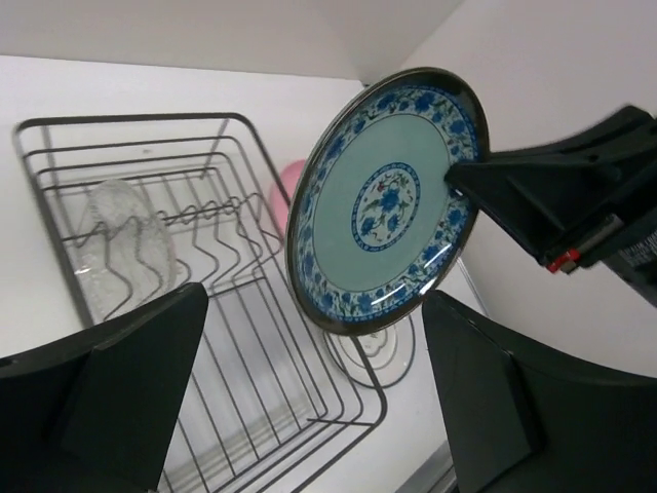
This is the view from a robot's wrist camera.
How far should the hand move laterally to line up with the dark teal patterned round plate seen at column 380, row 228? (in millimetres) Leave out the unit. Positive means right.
35
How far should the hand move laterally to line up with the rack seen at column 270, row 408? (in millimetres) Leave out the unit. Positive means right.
-65
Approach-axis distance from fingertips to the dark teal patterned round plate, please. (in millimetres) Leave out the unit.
74
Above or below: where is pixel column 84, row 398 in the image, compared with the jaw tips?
below
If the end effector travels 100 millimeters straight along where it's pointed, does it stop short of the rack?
no
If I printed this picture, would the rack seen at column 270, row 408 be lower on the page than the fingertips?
yes
